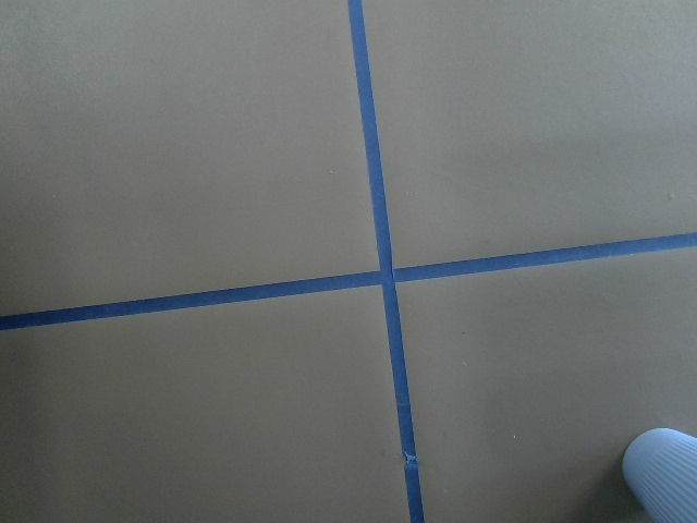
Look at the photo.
What's the z-distance of pixel (469, 507) from the camera?

0.370 meters

Looking at this photo, what's the depth of pixel (373, 214)?

0.363 meters

what depth is pixel (82, 263) at

0.367 meters

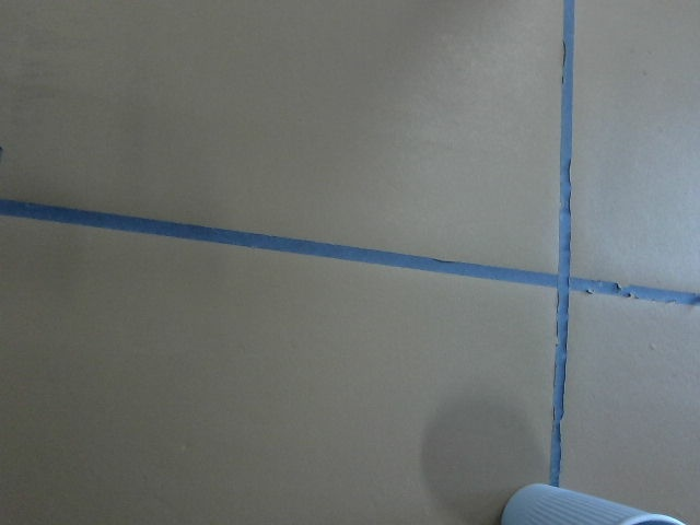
What's the z-distance of pixel (37, 60) from the camera?

0.334 meters

Looking at this photo, what's the depth of pixel (102, 115)?

0.338 meters

what depth is pixel (361, 357) at

0.353 meters

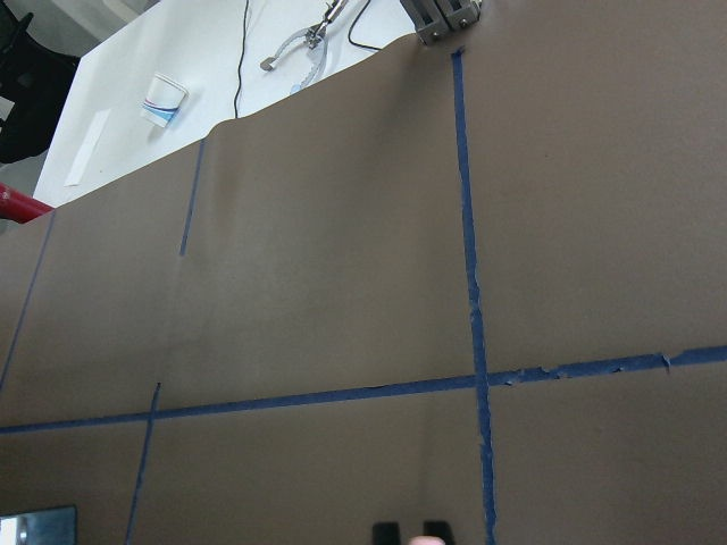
What's the z-distance of pixel (577, 178) from the camera?

0.428 meters

Looking at this photo, what's the depth of pixel (667, 132)?

0.401 meters

what depth is pixel (709, 203) at

0.366 meters

